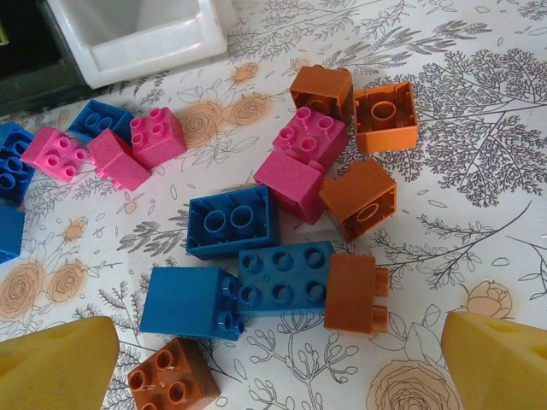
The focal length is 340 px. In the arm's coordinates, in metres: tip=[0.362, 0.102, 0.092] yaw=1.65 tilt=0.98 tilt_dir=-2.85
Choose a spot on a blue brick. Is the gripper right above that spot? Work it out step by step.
Blue brick: pixel (285, 278)
Where the gripper would land: (329, 353)
Offset right in the picture ≈ -0.014 m
Offset up in the picture ≈ 0.033 m
Picture right, in the arm's axes = (cos(yaw), sin(yaw)) = (cos(1.65), sin(1.65)) = (-0.079, 0.997)
Picture up, in the arm's axes = (-sin(yaw), cos(yaw)) = (-0.997, -0.079)
Move = offset right · picture right + offset up · picture up = -0.014 · (-0.079, 0.997) + 0.033 · (-0.997, -0.079) = (-0.032, -0.017) m
Target = tip + move = (0.362, 0.102) + (-0.032, -0.017) = (0.330, 0.085) m
Distance to move = √((-0.032)² + (-0.017)²) = 0.036 m
Lined up (within 0.02 m)? 0.036 ≥ 0.02, so no
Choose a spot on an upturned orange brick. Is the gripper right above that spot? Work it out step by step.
Upturned orange brick: pixel (385, 115)
Where the gripper would land: (329, 353)
Offset right in the picture ≈ 0.047 m
Offset up in the picture ≈ 0.121 m
Picture right, in the arm's axes = (cos(yaw), sin(yaw)) = (cos(1.65), sin(1.65)) = (-0.079, 0.997)
Picture up, in the arm's axes = (-sin(yaw), cos(yaw)) = (-0.997, -0.079)
Move = offset right · picture right + offset up · picture up = 0.047 · (-0.079, 0.997) + 0.121 · (-0.997, -0.079) = (-0.124, 0.037) m
Target = tip + move = (0.362, 0.102) + (-0.124, 0.037) = (0.238, 0.139) m
Distance to move = √((-0.124)² + 0.037²) = 0.129 m
Lined up (within 0.02 m)? 0.129 ≥ 0.02, so no
